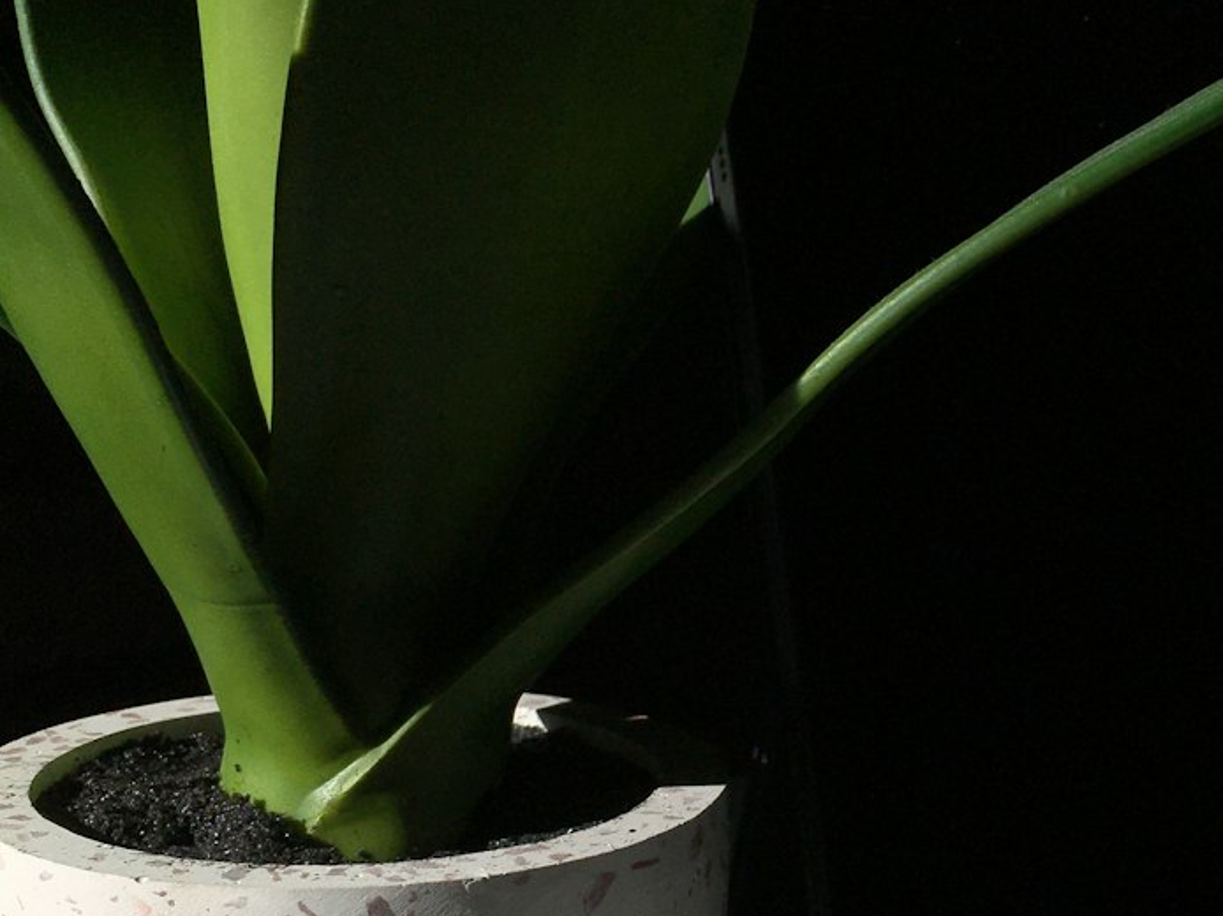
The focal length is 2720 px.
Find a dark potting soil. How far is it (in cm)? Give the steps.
Pixel: (240, 830)
Edge pixels: (39, 802), (645, 793)
Apparent size = √((645 − 39)² + (802 − 793)²) = 606 px
Physical size ≈ 8.6 cm
Depth = focal length × physical size / apparent size = 2720 × 8.6 / 606 = 38.6 cm
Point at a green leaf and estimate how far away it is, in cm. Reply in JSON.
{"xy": [793, 406], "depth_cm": 36.0}
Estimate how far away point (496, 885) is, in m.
0.344
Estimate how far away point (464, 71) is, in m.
0.331
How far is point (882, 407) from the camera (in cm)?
44.7
